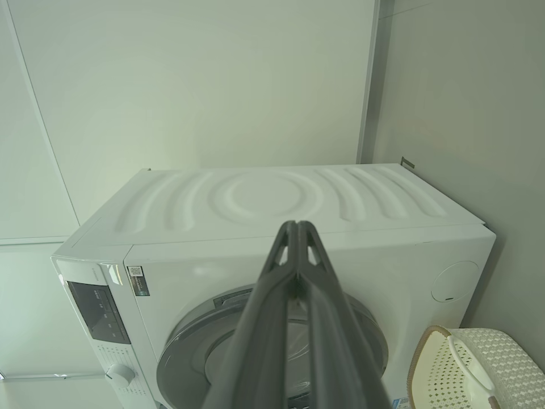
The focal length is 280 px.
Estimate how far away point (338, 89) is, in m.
1.023
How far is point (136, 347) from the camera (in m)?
0.538
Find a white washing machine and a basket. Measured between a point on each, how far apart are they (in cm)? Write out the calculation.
White washing machine: pixel (160, 262), depth ≈ 45.5 cm
Basket: pixel (468, 372), depth ≈ 45.7 cm
Offset in the image plane ≈ 54.7 cm
Depth offset = 45.7 - 45.5 = 0.2 cm
Total distance = √(offset in the image plane² + depth offset²) = √(54.7² + 0.2²) = 54.7 cm
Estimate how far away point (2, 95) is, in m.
0.865
